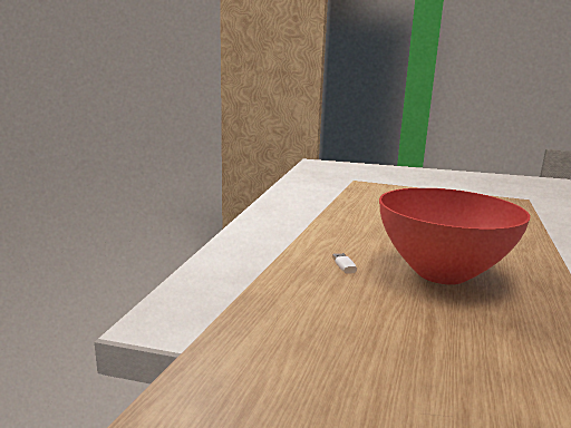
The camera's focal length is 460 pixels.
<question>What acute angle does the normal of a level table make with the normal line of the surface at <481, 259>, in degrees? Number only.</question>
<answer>61</answer>
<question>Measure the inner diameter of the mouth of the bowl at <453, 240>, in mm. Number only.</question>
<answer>124</answer>
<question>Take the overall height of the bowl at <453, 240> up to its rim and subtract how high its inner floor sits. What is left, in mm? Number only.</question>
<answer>63</answer>
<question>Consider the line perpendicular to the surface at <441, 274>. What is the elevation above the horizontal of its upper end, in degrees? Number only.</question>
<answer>43</answer>
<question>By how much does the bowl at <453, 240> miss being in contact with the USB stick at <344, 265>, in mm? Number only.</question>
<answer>40</answer>
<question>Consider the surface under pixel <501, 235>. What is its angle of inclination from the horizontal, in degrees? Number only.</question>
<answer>81</answer>
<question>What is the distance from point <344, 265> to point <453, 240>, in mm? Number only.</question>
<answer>106</answer>
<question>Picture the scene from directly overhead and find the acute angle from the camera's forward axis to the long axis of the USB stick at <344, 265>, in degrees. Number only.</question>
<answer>14</answer>
